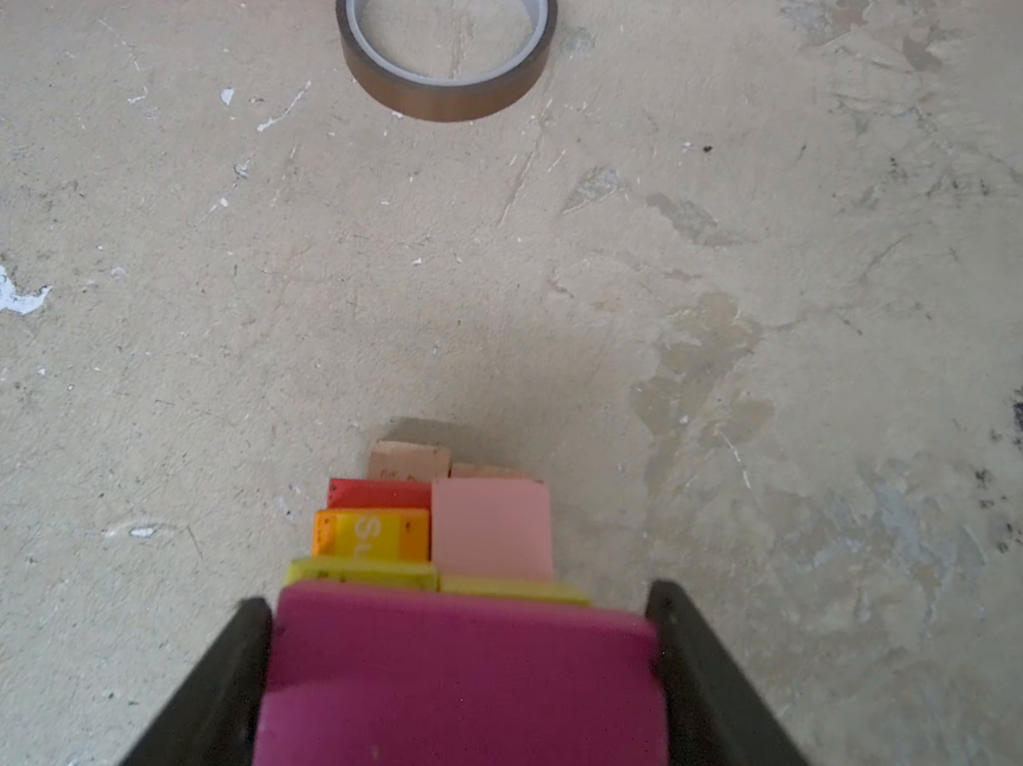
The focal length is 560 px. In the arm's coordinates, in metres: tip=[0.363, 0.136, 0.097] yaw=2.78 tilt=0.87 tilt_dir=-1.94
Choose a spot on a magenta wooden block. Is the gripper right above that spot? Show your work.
Magenta wooden block: at (459, 703)
Going straight down, the gripper lands at: (436, 630)
Error right in the image ≈ 0.003 m
Error up in the image ≈ -0.007 m
Image right, in the arm's axes = (cos(yaw), sin(yaw)) = (cos(2.78), sin(2.78)) = (-0.935, 0.354)
Image up, in the arm's axes = (-sin(yaw), cos(yaw)) = (-0.354, -0.935)
Move = error right × image right + error up × image up = 0.003 × (-0.935, 0.354) + (-0.007) × (-0.354, -0.935) = (0.000, 0.008) m
New position = tip + move = (0.363, 0.136) + (0.000, 0.008) = (0.363, 0.144) m
Distance to move = √(0.000² + 0.008²) = 0.008 m
Lined up (within 0.02 m)? 0.008 < 0.02, so yes
